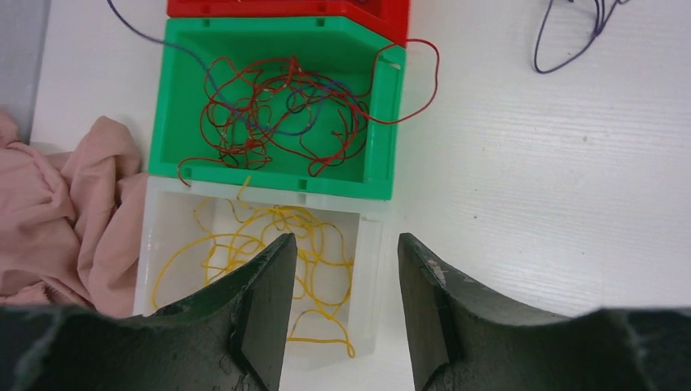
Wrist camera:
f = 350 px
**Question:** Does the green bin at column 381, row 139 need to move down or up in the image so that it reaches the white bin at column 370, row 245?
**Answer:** Down.

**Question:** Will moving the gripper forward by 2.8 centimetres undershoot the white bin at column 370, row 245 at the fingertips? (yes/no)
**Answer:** Yes.

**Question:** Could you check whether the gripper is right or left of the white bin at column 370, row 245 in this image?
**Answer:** Left.

